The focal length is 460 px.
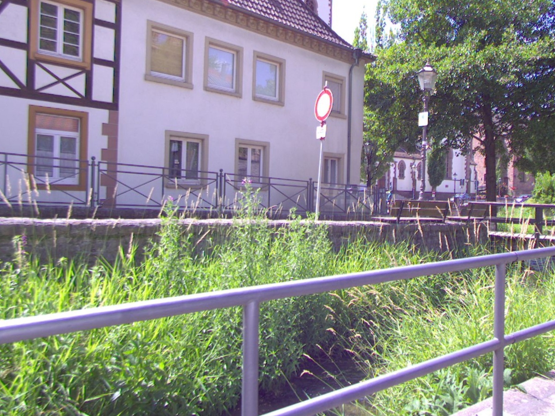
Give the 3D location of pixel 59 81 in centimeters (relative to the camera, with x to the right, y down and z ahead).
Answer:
(-522, -296, 1161)

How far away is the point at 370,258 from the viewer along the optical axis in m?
7.23

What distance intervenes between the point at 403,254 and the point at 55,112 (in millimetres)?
8964

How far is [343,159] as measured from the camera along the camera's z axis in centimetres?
1796

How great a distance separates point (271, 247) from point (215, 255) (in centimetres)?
92

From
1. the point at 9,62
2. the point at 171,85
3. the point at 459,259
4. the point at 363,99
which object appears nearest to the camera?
the point at 459,259

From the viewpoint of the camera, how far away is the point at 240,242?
539cm

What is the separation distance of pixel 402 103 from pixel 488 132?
4052mm

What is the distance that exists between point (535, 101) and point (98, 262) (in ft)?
66.7

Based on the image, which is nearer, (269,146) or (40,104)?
(40,104)

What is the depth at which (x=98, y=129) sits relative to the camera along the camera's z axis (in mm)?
12226

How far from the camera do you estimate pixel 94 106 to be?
12128 mm

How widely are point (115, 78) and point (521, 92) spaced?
50.0 ft

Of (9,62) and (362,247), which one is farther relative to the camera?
(9,62)

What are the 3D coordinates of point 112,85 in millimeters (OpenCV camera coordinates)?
(-4274, -3067, 12384)

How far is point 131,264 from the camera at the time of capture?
560cm

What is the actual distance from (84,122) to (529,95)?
16060 millimetres

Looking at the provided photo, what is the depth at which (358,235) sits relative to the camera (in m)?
7.87

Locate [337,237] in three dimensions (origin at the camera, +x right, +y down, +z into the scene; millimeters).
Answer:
(1033, 488, 7807)

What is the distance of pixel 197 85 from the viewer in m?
13.9

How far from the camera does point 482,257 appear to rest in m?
10.5

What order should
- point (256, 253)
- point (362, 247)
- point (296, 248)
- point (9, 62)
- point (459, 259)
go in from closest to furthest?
point (256, 253) < point (296, 248) < point (362, 247) < point (459, 259) < point (9, 62)

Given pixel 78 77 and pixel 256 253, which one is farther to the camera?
pixel 78 77
